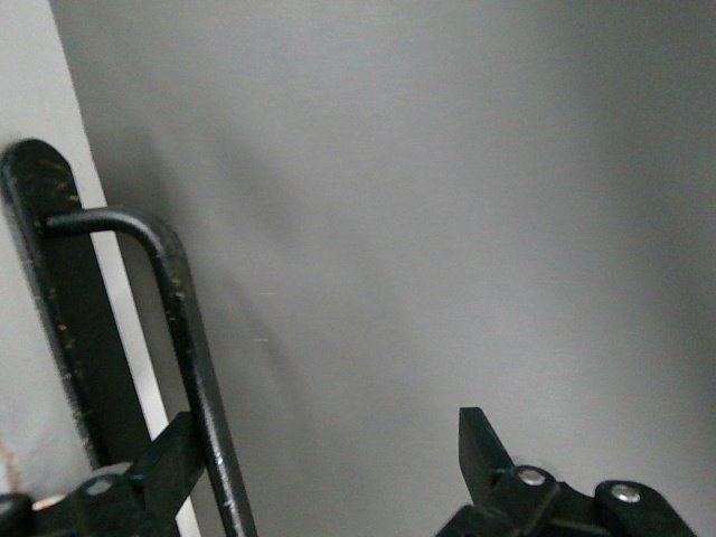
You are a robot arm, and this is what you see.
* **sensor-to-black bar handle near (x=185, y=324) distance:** 13.9 centimetres
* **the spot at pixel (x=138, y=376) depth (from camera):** 18.6 centimetres
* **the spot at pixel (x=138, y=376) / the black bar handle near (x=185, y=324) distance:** 6.7 centimetres
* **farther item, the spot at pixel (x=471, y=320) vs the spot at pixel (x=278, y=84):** The spot at pixel (x=471, y=320)
